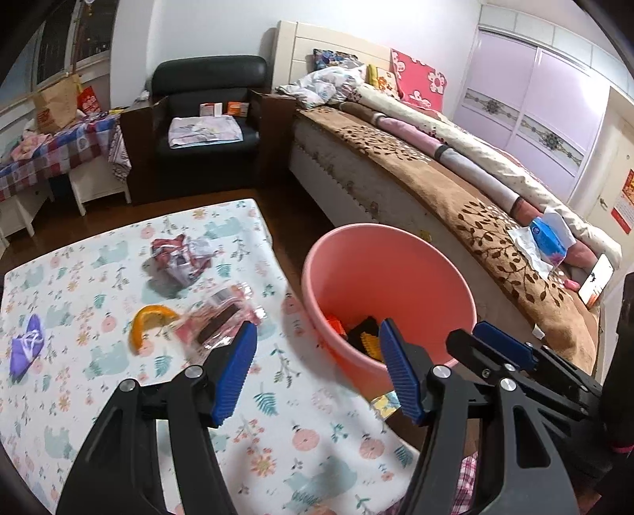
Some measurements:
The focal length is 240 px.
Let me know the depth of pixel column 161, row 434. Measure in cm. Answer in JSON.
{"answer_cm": 13.8}
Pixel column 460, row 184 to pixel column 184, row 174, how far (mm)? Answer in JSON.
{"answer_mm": 1226}
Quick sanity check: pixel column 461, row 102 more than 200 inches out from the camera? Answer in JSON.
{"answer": false}
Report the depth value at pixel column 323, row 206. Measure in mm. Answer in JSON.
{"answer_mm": 1090}
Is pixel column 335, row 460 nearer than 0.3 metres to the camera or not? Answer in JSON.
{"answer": true}
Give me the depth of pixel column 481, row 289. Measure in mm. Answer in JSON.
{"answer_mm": 476}
